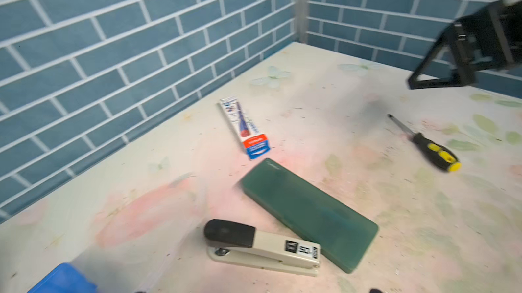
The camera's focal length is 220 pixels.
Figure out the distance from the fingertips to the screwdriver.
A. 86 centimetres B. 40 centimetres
B. 40 centimetres
